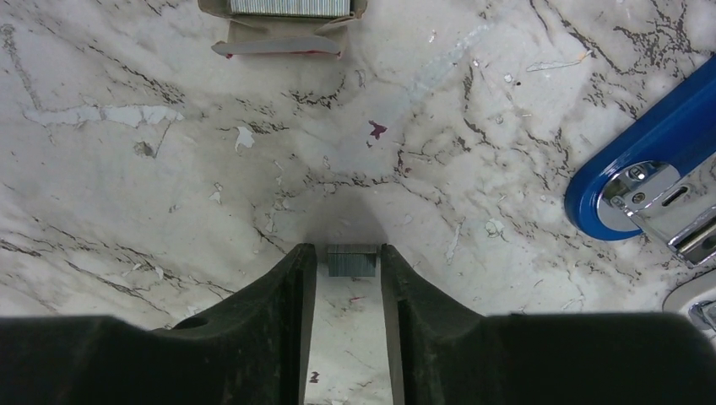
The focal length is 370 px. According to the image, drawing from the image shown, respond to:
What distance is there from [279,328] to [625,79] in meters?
0.132

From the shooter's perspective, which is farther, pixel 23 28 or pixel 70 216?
pixel 70 216

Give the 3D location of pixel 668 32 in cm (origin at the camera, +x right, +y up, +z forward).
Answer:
(9.5, 5.3, 11.2)

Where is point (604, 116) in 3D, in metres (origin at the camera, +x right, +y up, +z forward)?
(0.084, 0.030, 0.124)

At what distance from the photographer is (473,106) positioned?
12.3 centimetres

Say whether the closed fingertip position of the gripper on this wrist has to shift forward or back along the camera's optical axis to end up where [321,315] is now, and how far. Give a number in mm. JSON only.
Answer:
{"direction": "forward", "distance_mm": 21}

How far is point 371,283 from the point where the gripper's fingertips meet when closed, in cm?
2.3

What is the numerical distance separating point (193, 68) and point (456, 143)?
0.092 metres

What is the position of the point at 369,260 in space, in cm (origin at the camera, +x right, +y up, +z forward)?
(0.4, -2.3, 15.3)

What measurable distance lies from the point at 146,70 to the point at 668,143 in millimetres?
173

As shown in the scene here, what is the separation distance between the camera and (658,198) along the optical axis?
12.0cm

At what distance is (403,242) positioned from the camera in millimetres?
150

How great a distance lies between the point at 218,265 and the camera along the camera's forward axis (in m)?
0.157

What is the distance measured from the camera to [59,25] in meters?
0.112

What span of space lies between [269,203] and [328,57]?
59 millimetres

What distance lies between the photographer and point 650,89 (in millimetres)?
120

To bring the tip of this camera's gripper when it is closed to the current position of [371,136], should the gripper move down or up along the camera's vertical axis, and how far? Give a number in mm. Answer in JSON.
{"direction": "up", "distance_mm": 43}

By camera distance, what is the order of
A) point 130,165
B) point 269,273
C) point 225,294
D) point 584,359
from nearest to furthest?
point 584,359 < point 269,273 < point 130,165 < point 225,294

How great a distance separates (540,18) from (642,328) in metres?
0.107

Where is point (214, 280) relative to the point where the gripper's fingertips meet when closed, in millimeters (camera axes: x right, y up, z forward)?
(-59, -15, 12)

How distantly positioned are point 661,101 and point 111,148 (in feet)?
0.629

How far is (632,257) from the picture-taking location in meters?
0.153

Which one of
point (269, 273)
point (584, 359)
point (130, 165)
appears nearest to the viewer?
point (584, 359)

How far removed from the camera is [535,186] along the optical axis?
137mm

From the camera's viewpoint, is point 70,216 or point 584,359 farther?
point 70,216

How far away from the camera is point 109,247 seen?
0.501 feet
